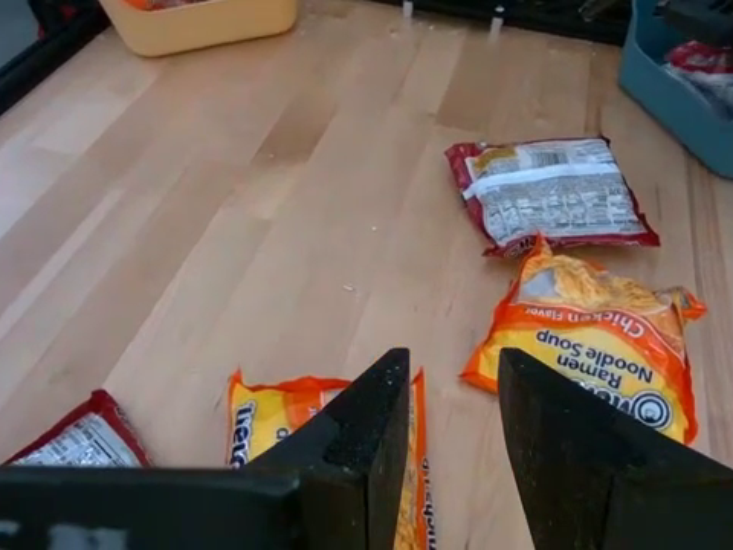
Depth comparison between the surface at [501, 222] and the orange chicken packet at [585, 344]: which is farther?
the surface at [501, 222]
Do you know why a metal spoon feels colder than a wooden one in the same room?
Metal conducts heat away from your hand faster than wood does.
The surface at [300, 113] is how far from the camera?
0.477m
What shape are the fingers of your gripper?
They are dark, angular wedges that narrow toward their tips.
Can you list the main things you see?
Ramen packets, bins, a wooden table and gripper fingers
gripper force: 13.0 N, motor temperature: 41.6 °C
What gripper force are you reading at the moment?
13.0 N
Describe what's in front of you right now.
Several orange and dark red noodle packets lie on a wooden tabletop beyond my black gripper fingers, with parts of a yellowish bin and a blue bin at the far edges.
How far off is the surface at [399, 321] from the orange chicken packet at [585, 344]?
0.123m
